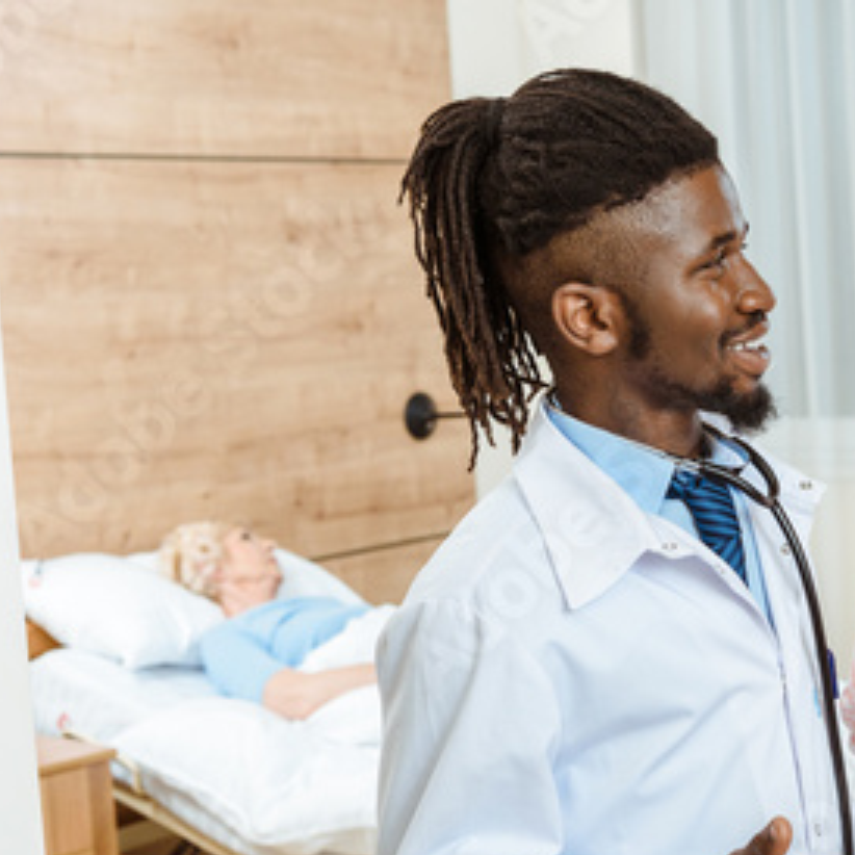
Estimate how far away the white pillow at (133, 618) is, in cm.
297.1
